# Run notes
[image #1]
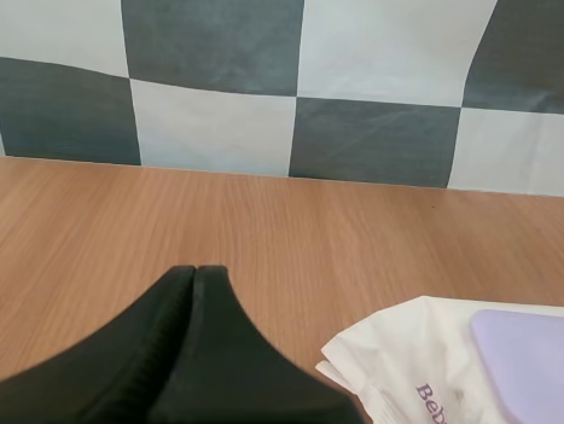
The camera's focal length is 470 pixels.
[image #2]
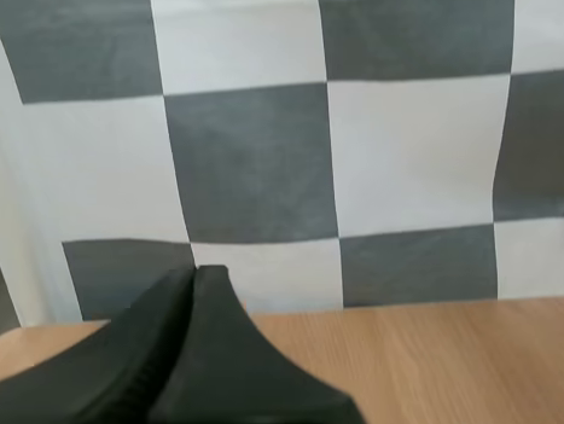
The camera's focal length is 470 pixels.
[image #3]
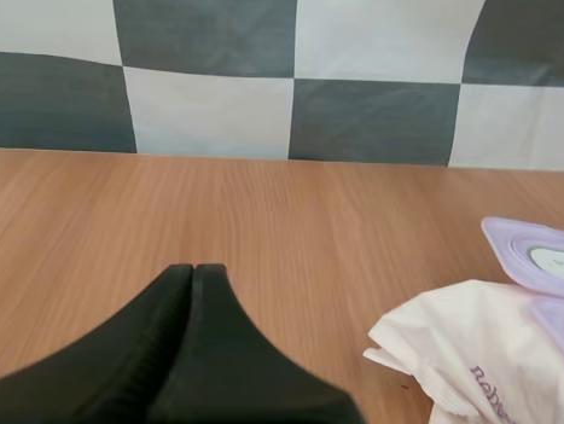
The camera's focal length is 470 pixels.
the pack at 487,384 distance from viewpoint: 7.3 inches
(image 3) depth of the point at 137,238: 13.5 inches
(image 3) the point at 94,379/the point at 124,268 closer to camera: the point at 94,379
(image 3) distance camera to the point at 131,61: 16.0 inches
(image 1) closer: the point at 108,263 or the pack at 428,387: the pack at 428,387
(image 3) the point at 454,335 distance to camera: 8.3 inches
